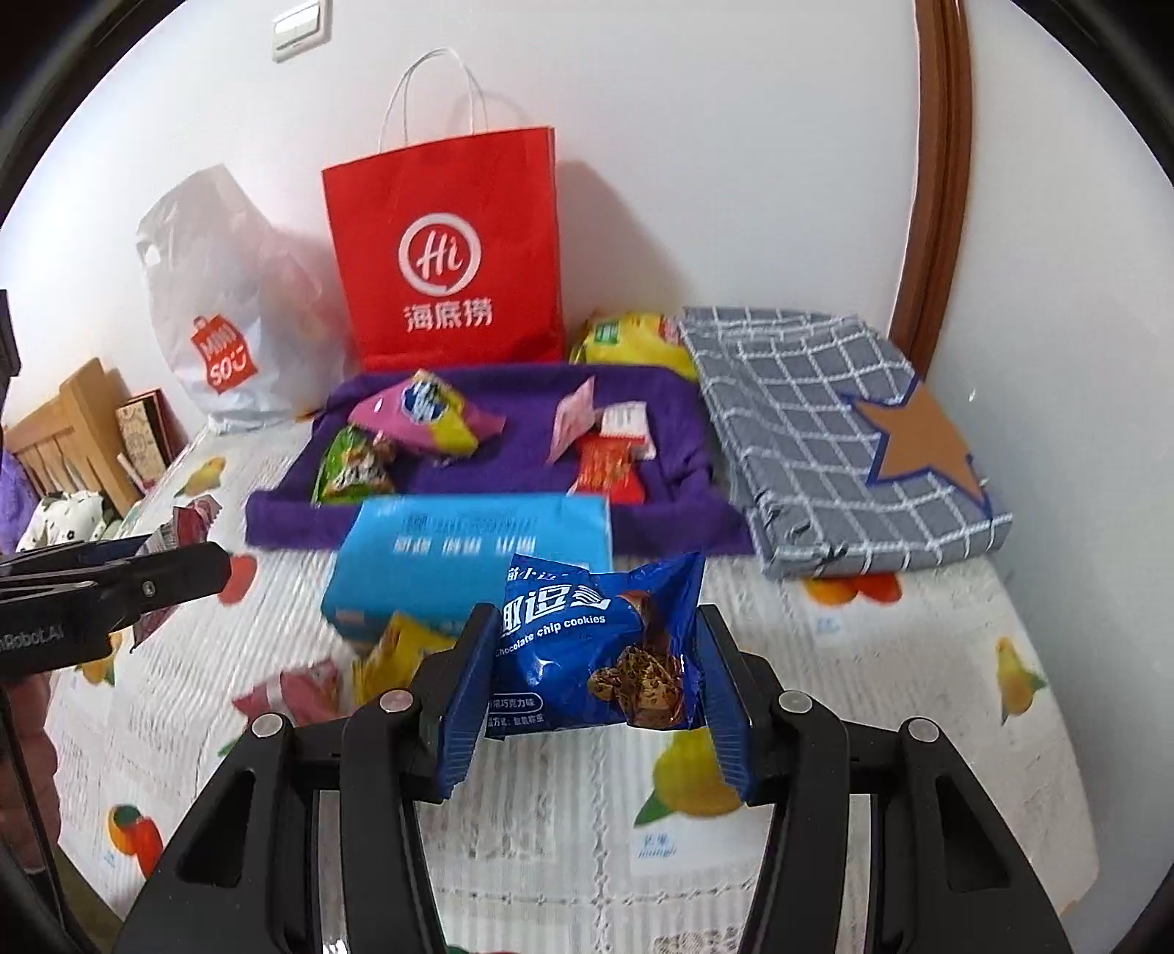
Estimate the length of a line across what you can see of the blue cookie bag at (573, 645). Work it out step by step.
Real size ≈ 4.7 cm
Opposite edges: (498, 646), (691, 644)
Size in pixels = √((691 - 498)² + (646 - 644)²) = 193 px
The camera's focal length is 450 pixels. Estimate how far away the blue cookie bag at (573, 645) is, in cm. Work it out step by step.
Depth = focal length · real size / size in pixels = 450 · 4.7 / 193 = 11.0 cm
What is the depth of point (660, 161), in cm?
40.0
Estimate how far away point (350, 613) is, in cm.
20.1
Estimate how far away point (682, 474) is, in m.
0.317
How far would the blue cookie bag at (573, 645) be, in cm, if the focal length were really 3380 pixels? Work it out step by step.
Depth = focal length · real size / size in pixels = 3380 · 4.7 / 193 = 82.3 cm
